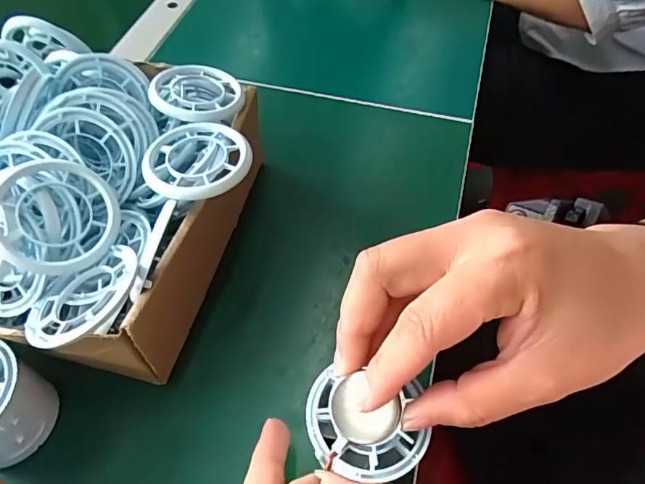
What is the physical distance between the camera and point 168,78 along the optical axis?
1.009 ft

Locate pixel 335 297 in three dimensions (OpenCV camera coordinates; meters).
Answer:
(0.008, 0.035, 0.307)

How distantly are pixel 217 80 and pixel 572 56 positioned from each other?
1.684ft

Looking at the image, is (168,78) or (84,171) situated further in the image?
(168,78)

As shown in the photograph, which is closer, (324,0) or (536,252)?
(536,252)

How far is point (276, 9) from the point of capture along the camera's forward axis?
0.59 metres

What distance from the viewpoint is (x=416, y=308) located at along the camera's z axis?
0.611 feet

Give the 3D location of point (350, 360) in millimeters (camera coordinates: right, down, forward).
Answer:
(12, 50, 207)

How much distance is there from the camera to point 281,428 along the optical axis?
237 millimetres

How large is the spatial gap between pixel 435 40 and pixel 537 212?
0.35m

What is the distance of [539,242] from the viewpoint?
176 mm

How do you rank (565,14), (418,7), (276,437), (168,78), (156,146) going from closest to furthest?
(276,437) → (156,146) → (168,78) → (565,14) → (418,7)

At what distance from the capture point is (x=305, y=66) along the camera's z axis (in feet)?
2.06

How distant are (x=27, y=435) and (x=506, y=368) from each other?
0.23 m

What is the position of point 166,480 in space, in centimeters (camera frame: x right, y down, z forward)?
(-8.1, 12.4, 25.0)

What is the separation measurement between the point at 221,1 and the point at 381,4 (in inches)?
7.16

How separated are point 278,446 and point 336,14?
503 millimetres

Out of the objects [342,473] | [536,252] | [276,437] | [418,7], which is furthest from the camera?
[418,7]

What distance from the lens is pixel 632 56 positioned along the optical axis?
588 millimetres

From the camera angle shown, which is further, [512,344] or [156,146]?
[156,146]

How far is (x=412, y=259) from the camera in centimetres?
19.4

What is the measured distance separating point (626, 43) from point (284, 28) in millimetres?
408

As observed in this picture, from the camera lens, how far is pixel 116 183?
0.27 metres
